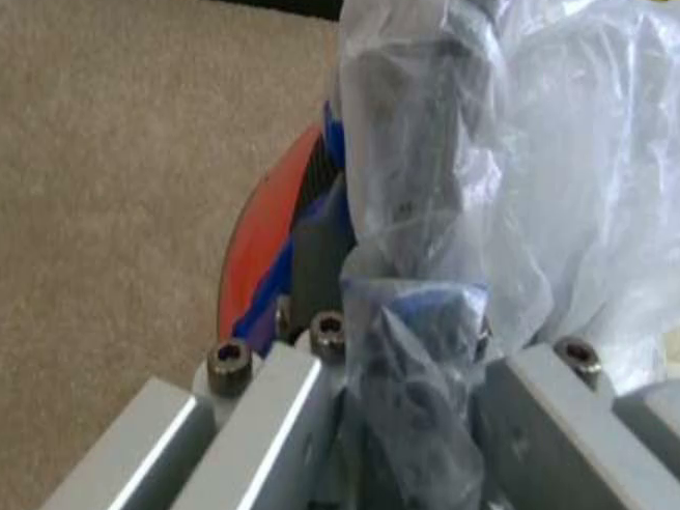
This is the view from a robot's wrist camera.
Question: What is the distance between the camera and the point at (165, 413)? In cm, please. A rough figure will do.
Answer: Maybe 8 centimeters.

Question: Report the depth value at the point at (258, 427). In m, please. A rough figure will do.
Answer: 0.08 meters, roughly.

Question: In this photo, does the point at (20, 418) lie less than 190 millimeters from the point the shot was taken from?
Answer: No.

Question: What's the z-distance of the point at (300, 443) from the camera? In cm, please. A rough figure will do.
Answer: Roughly 8 centimeters from the viewpoint.

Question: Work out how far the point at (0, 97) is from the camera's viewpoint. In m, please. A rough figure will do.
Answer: Depth: 0.56 meters.

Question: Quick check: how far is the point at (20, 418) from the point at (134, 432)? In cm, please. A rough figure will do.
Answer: I get 45 centimeters.

